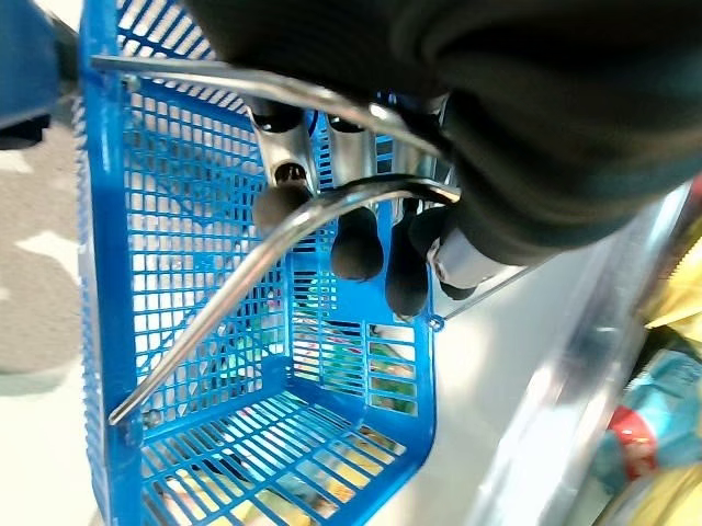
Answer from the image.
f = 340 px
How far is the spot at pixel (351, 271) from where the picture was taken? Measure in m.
0.128 metres.
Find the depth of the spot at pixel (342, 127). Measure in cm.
11.5 centimetres.
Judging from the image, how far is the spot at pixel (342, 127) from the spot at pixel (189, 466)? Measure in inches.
11.4 inches.
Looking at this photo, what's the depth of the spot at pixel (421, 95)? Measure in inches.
3.0 inches.
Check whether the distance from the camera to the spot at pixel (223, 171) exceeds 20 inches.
No.
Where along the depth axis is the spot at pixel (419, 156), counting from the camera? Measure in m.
0.113 metres.
